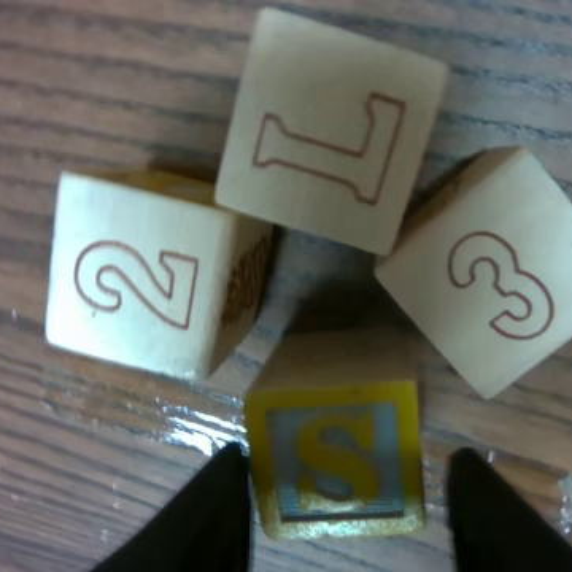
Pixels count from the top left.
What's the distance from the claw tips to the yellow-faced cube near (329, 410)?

17 mm

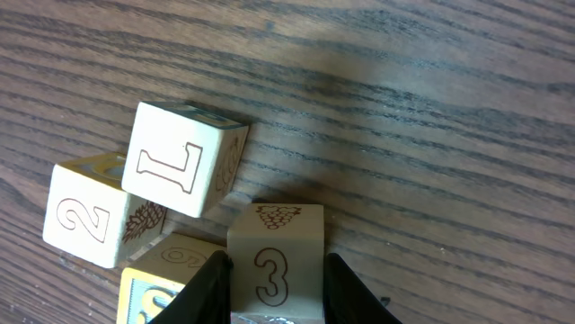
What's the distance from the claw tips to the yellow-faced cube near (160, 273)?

44 mm

